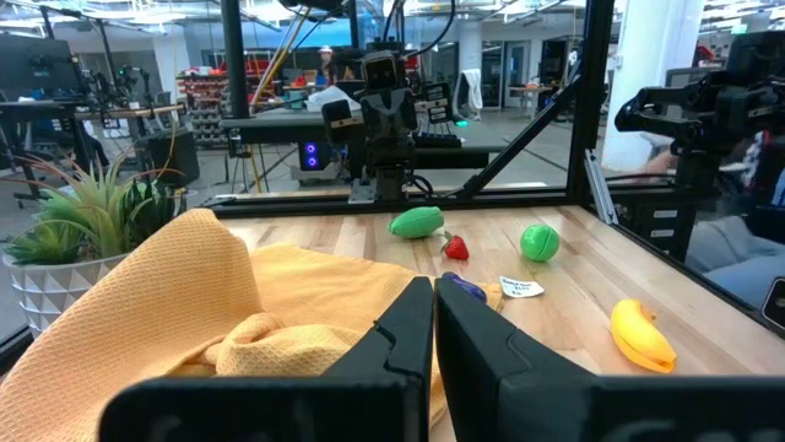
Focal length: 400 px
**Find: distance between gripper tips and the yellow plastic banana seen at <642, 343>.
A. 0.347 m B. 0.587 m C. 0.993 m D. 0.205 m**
A. 0.347 m

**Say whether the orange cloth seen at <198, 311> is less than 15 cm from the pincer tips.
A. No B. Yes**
A. No

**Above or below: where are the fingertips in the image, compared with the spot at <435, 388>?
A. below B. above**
B. above

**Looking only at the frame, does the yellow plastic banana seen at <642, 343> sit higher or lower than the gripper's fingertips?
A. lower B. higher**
A. lower

